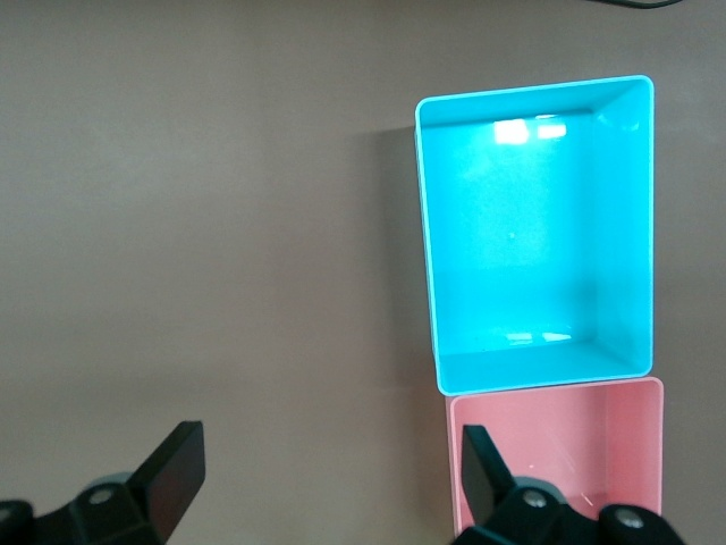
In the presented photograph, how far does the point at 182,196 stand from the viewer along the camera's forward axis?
554 millimetres

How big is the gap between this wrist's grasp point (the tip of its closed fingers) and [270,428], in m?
0.479

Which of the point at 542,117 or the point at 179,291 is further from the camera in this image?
the point at 179,291

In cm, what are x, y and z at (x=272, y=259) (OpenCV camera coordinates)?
(-12.0, -1.9, 56.6)

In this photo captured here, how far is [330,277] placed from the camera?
1.867 feet

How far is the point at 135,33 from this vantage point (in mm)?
522

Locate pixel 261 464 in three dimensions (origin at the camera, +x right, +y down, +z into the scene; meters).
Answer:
(-0.146, 0.266, 0.610)

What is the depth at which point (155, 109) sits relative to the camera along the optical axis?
21.13 inches

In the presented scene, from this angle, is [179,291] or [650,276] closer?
[650,276]

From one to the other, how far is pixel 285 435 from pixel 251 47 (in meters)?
0.502

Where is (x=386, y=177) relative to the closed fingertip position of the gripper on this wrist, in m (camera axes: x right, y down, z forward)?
(0.036, -0.180, 0.385)

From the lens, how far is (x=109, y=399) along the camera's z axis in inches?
23.45

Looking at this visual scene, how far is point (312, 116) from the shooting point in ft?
1.762

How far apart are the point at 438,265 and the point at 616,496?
404 millimetres

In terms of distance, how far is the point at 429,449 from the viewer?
1.986ft

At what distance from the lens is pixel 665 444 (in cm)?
60.2

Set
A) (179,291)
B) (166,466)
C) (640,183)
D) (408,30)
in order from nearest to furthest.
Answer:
(166,466)
(640,183)
(408,30)
(179,291)

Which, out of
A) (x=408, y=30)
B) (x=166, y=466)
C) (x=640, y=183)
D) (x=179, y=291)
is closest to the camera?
(x=166, y=466)

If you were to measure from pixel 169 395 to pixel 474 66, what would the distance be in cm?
58.0

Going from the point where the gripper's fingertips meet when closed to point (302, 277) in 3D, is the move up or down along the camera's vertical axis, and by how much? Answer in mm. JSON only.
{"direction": "up", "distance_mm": 55}

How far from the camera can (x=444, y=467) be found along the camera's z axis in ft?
1.999

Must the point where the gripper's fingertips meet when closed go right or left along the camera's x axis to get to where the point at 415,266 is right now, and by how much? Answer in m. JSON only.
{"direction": "right", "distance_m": 0.075}

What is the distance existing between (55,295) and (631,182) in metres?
0.720

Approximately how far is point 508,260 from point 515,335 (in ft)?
0.334

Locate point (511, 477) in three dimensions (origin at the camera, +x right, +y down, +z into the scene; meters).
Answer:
(0.039, 0.054, 0.117)

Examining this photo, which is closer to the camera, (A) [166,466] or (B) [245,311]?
(A) [166,466]

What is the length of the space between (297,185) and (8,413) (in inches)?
20.02
